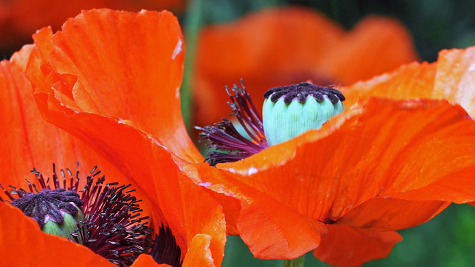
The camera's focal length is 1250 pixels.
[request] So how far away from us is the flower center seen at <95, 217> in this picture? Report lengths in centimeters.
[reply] 32.9
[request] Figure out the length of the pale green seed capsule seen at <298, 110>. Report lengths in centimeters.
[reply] 2.2
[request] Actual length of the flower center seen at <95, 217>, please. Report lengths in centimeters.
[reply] 5.1
